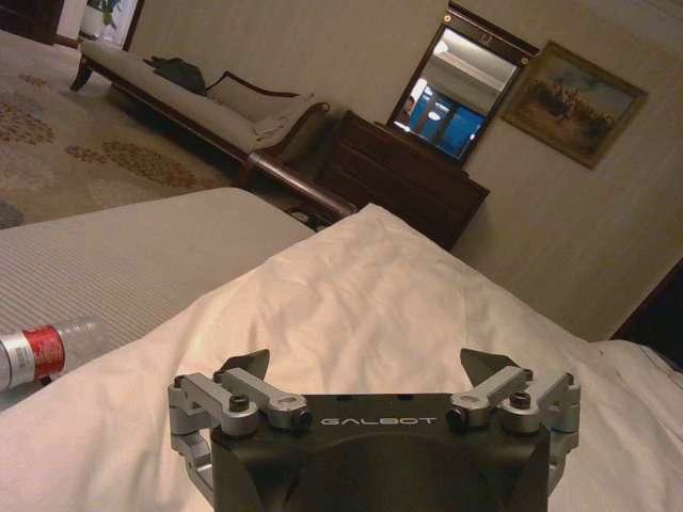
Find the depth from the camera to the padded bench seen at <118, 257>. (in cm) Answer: 84.2 cm
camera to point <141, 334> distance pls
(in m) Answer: 0.685 m
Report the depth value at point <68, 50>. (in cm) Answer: 392.3 cm
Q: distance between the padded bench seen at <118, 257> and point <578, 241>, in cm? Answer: 331.9 cm
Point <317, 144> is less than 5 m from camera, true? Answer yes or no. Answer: Yes
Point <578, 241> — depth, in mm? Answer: 3253 mm
